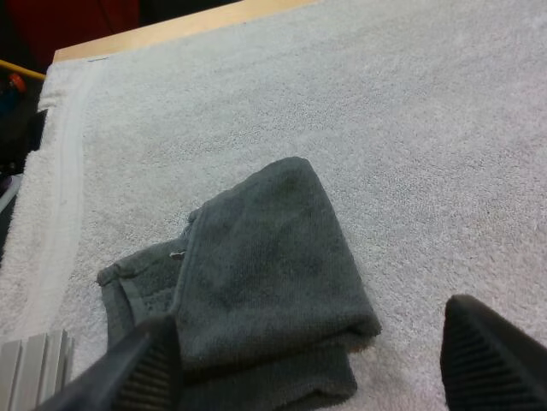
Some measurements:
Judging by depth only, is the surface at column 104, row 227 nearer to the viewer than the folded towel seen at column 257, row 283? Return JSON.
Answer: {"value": false}
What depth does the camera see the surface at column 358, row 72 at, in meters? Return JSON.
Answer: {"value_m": 0.41}
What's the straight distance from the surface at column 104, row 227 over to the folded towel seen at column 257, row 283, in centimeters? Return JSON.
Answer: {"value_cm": 14}
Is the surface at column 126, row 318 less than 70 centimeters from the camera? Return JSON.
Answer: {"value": true}
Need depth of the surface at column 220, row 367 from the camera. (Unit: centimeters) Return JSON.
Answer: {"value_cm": 25}
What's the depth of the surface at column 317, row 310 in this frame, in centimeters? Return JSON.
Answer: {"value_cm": 26}
